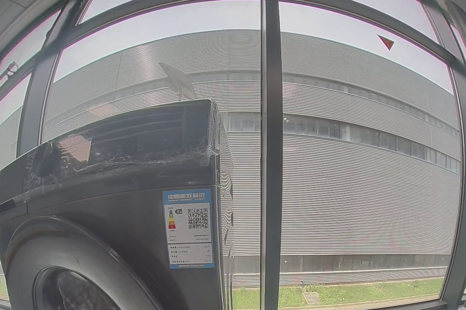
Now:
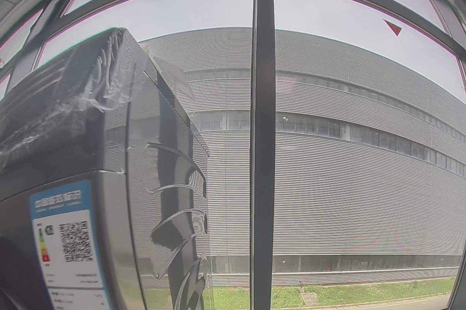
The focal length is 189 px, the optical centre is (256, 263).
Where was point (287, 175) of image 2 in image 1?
[289, 176]
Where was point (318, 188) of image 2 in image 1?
[318, 191]
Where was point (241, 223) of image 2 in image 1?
[254, 220]
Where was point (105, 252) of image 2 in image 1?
[214, 225]
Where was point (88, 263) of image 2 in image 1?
[204, 229]
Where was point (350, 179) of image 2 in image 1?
[346, 183]
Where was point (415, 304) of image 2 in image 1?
[408, 294]
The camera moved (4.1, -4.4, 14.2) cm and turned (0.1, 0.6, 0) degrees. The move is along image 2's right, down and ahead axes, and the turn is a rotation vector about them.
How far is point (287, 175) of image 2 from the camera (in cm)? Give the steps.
In image 1: (289, 176)
Lens distortion: too large to triangulate
Depth: about 70.8 cm
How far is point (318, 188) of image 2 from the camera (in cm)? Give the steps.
In image 1: (318, 191)
Lens distortion: too large to triangulate
Depth: about 73.0 cm
